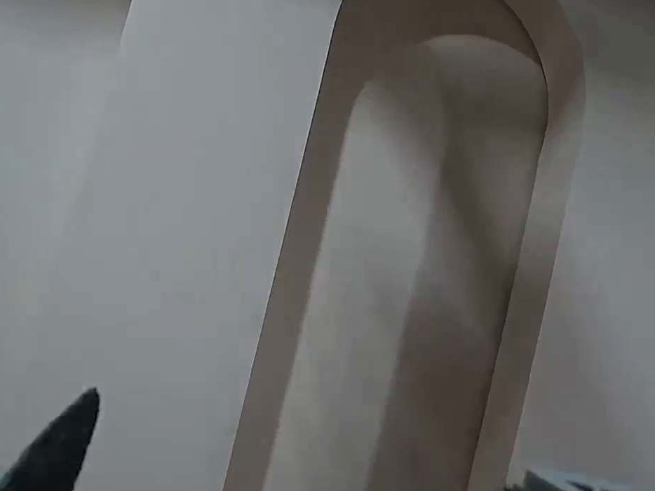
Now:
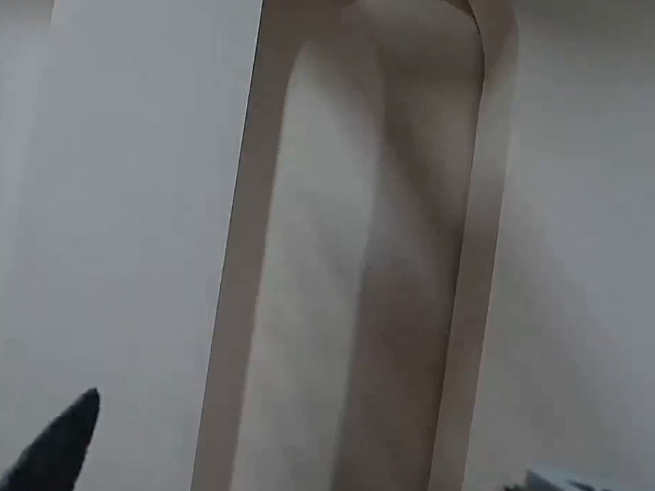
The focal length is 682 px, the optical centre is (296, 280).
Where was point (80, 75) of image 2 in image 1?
[145, 94]
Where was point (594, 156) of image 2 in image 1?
[653, 215]
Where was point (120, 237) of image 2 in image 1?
[169, 258]
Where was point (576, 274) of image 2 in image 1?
[626, 334]
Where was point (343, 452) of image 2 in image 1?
out of view
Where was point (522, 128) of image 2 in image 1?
[583, 181]
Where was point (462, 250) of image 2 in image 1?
[511, 299]
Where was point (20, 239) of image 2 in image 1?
[71, 252]
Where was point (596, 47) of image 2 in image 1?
out of view
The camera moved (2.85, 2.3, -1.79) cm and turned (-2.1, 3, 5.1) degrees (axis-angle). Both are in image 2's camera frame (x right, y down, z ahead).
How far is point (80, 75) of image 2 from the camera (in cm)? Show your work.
Same point in image 1: (145, 94)
Lens distortion: small
With the camera's turn undone = (145, 94) rotated by (2.1, -3, -5.1) degrees = (88, 80)
Parallax in x = 88 - 80 = 8 px, too small to triangulate
Estimated depth: about 155.3 cm
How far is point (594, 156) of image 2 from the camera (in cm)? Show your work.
Same point in image 1: (653, 215)
Lens distortion: too large to triangulate
Estimated depth: about 205.8 cm
